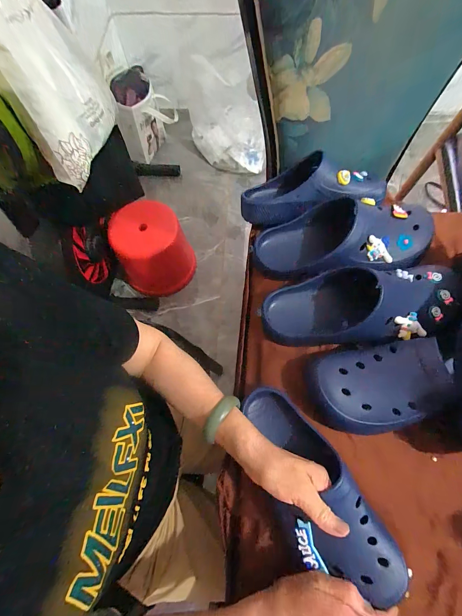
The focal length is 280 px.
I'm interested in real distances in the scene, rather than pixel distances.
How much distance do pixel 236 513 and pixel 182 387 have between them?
0.19 metres

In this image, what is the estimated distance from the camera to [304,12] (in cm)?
36.8

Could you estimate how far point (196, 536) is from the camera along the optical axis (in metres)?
0.43

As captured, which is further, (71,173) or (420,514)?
(71,173)

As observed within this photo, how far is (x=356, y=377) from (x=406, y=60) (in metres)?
0.50

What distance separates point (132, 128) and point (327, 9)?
3.728 ft

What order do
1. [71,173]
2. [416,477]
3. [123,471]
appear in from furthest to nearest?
[71,173] > [416,477] > [123,471]

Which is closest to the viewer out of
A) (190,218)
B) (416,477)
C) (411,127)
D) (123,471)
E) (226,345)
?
(123,471)

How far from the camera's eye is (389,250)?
0.46 metres

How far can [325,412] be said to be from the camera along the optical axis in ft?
1.21

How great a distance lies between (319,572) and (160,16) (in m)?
1.96

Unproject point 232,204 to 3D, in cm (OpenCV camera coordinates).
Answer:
(0.9, -47.4, 134.1)

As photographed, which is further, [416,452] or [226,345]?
[226,345]

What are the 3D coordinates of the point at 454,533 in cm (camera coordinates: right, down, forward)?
(27.9, 28.3, 32.1)

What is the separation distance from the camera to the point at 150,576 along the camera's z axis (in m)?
0.39

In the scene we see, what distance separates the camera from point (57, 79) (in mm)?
437

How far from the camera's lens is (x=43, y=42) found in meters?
0.43

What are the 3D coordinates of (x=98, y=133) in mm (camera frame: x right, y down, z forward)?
(-226, -292, 500)

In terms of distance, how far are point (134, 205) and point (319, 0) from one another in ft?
2.71

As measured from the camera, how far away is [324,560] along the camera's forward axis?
0.919ft

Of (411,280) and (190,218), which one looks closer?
(411,280)

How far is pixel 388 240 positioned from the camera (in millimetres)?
456

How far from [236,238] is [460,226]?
0.82m
